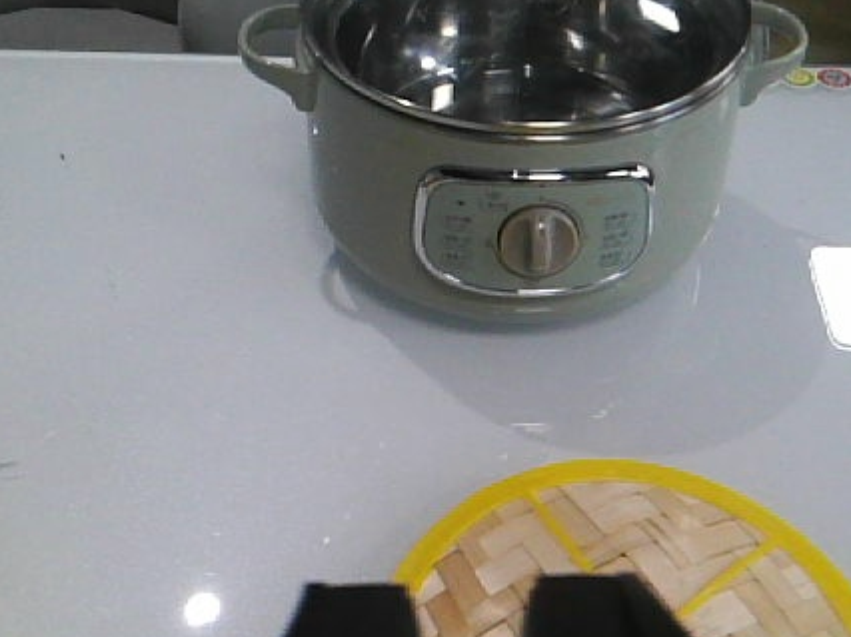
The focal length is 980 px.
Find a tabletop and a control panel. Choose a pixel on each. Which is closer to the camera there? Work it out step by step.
Tabletop: pixel (122, 328), depth ≈ 56.5 cm
Control panel: pixel (534, 232), depth ≈ 48.1 cm
Compare the depths: 48.1 < 56.5
Answer: control panel
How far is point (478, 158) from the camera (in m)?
0.464
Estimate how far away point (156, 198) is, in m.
0.645
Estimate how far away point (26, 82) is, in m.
0.732
